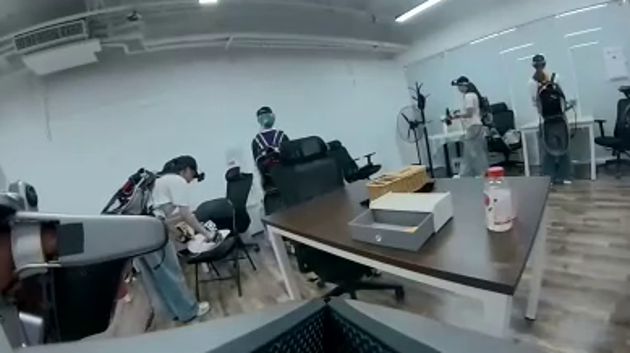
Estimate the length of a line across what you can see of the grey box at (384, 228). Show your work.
True size ≈ 25.4 cm
Endpoints: (348, 226), (432, 232)
Size in pixels = √((432 - 348)² + (232 - 226)²) = 84 px
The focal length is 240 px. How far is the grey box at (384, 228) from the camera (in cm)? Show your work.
Depth = focal length × true size / size in pixels = 240 × 25.4 / 84 = 72.6 cm
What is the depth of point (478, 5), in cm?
333.0
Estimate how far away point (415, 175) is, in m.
1.141
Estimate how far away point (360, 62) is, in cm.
466.3
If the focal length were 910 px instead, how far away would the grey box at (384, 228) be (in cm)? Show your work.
Depth = focal length × true size / size in pixels = 910 × 25.4 / 84 = 275.2 cm
